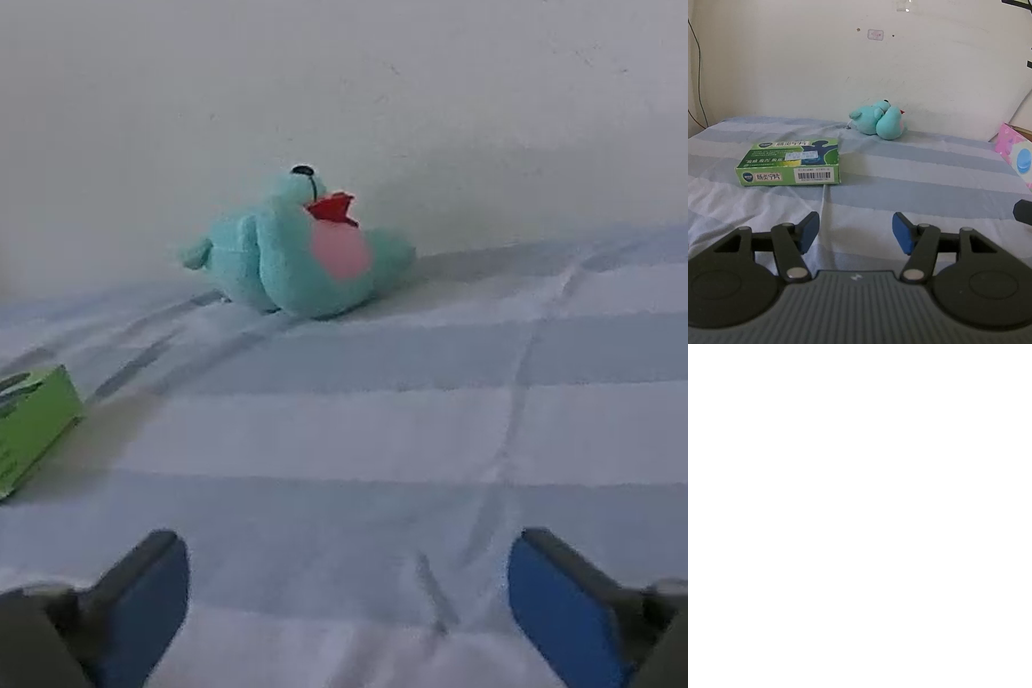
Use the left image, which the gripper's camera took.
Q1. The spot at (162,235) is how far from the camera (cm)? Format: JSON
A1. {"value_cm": 57.9}

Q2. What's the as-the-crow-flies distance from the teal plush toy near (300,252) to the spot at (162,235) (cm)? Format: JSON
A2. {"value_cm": 20.9}

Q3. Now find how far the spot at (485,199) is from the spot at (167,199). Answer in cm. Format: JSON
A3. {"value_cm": 21.7}

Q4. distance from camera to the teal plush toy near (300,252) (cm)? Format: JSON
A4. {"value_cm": 40.0}

